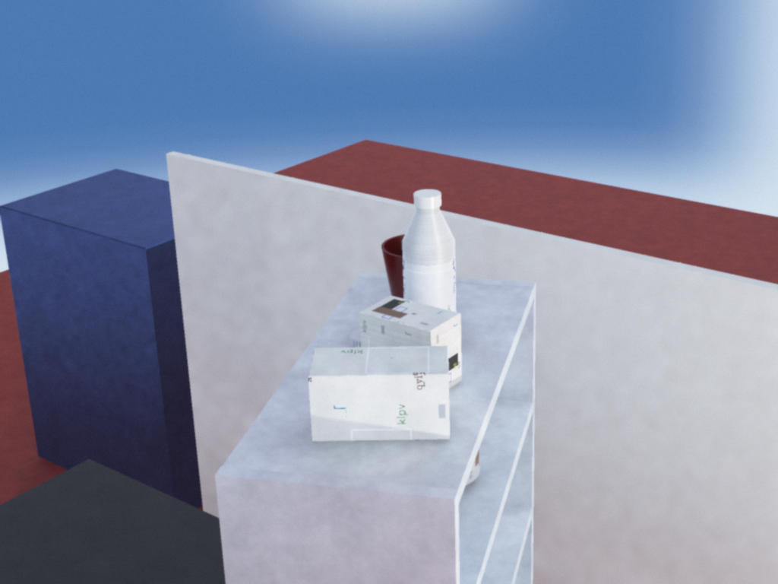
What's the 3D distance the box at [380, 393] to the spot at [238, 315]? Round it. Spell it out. one hundred forty-one centimetres
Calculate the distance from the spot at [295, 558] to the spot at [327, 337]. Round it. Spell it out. thirty-four centimetres
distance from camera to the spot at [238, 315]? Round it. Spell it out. two hundred sixty-two centimetres
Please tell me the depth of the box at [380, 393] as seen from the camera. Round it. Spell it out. one hundred twenty-four centimetres
